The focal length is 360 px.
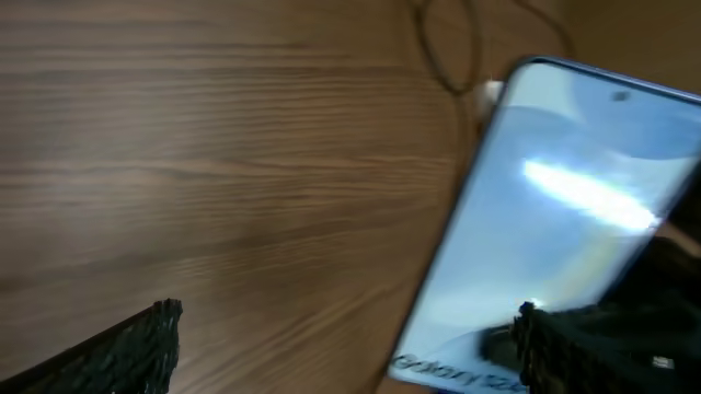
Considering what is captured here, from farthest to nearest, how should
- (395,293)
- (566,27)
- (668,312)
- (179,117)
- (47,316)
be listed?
(566,27) > (395,293) > (179,117) > (47,316) > (668,312)

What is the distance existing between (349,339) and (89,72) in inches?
14.04

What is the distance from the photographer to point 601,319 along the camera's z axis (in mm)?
148

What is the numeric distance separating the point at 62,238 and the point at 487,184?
0.274 meters

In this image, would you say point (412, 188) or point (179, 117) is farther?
point (412, 188)

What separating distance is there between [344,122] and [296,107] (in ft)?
0.215

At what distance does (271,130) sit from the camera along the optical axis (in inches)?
13.70

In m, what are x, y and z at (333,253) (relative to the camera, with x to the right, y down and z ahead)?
(-0.020, 0.062, 0.401)

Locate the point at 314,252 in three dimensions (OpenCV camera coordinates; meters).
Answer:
(-0.039, 0.059, 0.384)

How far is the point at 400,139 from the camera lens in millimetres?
476

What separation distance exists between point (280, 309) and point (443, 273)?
0.810 feet

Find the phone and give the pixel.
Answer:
(559,219)

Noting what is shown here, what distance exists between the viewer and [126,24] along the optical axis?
0.877ft

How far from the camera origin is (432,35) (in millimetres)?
523

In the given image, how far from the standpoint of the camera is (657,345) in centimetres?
13.8

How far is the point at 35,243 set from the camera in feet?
0.764

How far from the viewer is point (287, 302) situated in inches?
14.20

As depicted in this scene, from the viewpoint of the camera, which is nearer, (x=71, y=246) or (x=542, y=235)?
(x=542, y=235)
